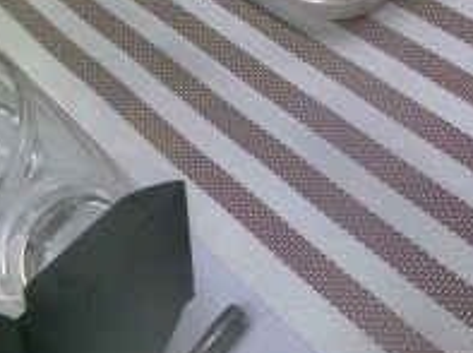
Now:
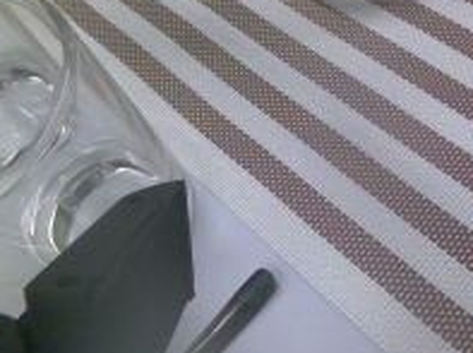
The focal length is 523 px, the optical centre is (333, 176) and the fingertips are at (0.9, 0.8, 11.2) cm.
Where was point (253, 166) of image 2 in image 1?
[224, 198]
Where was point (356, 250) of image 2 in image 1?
[327, 285]
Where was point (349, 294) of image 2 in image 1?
[320, 329]
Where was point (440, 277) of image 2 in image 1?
[409, 311]
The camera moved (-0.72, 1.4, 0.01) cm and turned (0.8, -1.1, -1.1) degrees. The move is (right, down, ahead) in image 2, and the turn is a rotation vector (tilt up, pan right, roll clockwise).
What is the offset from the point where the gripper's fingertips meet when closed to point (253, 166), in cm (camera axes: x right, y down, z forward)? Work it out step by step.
Same point in image 1: (224, 198)
Lens distortion: small
With the camera's turn undone = (224, 198) rotated by (-0.8, 1.1, 1.1) degrees = (234, 203)
Shift in y = 203 - 166 = 37 px
Pixels from centre = 203 - 176 = 27 px
Depth = (focal length * move down - pixels from centre * move ahead) / shift = (523 * 1.4 - 27 * 0.01) / 37 = (732.2 - 0.27) / 37 = 731.93 / 37 = 19.8 cm
Right of the camera = (x - centre x) * depth / focal length = (253 - 333) * 19.8 / 523 = -3.0 cm
Down from the camera = (y - centre y) * depth / focal length = (166 - 176) * 19.8 / 523 = -0.4 cm
From the fingertips = (right, down, depth) - fingertips = (-3.0, -0.4, 19.8) - (0.9, 0.8, 11.2) = (-3.9, -1.2, 8.6) cm
Would the fingertips close on that exact spot? no
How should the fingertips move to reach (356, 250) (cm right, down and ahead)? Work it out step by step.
Same point in image 1: (327, 285)
Lens distortion: small
With the camera's turn undone = (327, 285) rotated by (-0.8, 1.1, 1.1) degrees = (335, 293)
Shift in y = 293 - 250 = 43 px
Pixels from centre = 293 - 176 = 117 px
Depth = (focal length * move down - pixels from centre * move ahead) / shift = (523 * 1.4 - 117 * 0.01) / 43 = (732.2 - 1.17) / 43 = 731.03 / 43 = 17.0 cm
Right of the camera = (x - centre x) * depth / focal length = (356 - 333) * 17.0 / 523 = 0.7 cm
Down from the camera = (y - centre y) * depth / focal length = (250 - 176) * 17.0 / 523 = 2.4 cm
From the fingertips = (right, down, depth) - fingertips = (0.7, 2.4, 17.0) - (0.9, 0.8, 11.2) = (-0.2, 1.6, 5.8) cm
Would the fingertips close on that exact spot? no
